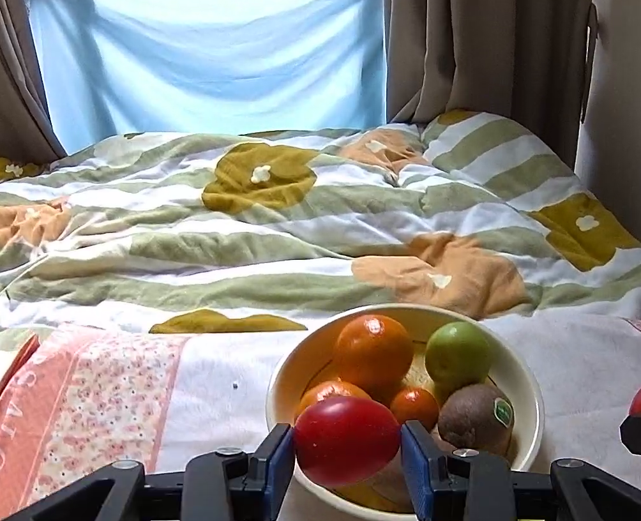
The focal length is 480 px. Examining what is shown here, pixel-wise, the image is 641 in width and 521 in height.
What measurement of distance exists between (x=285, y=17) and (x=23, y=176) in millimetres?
954

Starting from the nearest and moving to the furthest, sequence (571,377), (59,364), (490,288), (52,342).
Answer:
(571,377) → (59,364) → (52,342) → (490,288)

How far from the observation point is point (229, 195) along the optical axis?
992 millimetres

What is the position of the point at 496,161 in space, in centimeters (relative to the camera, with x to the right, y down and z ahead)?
(41.2, -24.4, 106.5)

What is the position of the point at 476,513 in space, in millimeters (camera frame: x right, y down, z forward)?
(27, 44, 72)

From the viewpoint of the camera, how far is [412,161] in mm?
1162

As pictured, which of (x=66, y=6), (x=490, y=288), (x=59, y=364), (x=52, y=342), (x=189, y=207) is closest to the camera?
(x=59, y=364)

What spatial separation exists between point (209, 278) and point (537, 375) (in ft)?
1.927

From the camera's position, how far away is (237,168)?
1.056m

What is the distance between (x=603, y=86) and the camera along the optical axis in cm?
114.6

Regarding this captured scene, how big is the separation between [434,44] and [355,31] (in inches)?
14.27

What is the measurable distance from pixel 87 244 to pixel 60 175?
0.475 meters

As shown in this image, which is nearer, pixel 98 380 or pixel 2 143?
pixel 98 380

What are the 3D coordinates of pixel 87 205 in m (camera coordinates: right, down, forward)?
(-0.544, -0.143, 1.022)

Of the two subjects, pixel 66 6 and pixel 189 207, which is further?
pixel 66 6

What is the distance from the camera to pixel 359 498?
11.09 inches

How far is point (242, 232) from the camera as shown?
885 mm

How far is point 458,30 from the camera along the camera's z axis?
1.087 metres

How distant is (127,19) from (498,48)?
1.130 m

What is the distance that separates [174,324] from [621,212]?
3.798 feet

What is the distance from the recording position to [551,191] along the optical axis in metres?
0.974

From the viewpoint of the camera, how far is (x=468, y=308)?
70.5cm

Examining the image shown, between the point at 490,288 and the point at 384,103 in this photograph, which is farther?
the point at 384,103
